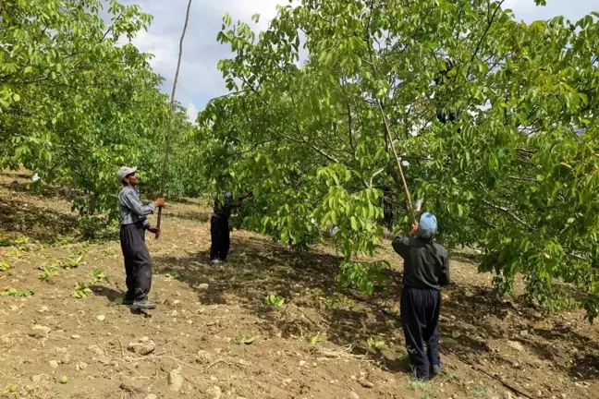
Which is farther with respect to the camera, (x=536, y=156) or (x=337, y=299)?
(x=337, y=299)

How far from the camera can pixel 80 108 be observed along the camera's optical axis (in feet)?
23.5

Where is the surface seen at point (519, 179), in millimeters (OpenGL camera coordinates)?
(2511, 227, -5273)

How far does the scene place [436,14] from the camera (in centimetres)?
483

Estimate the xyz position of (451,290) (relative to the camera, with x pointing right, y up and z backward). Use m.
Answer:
(3.03, -1.81, -9.18)

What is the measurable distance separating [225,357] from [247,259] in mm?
4520

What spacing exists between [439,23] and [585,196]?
2.47 metres

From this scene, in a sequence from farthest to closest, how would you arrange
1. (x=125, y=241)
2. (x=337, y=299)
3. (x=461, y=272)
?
(x=461, y=272) > (x=337, y=299) > (x=125, y=241)

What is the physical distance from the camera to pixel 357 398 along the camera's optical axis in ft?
13.1

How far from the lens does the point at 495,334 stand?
662cm

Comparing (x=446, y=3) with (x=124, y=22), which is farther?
(x=124, y=22)

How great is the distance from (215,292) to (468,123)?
3908 millimetres

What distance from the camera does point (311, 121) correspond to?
503 centimetres

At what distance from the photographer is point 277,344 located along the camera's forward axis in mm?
4809

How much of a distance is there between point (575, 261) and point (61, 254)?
6.97m

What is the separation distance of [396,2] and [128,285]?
14.8ft

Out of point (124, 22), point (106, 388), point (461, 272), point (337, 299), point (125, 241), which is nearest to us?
point (106, 388)

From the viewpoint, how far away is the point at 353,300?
6.86 m

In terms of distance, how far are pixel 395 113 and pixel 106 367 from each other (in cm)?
471

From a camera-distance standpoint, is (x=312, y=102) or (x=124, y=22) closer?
(x=312, y=102)

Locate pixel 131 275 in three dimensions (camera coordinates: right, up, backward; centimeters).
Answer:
(-192, -87, -528)

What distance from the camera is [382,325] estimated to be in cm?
594

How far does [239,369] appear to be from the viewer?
13.6 feet
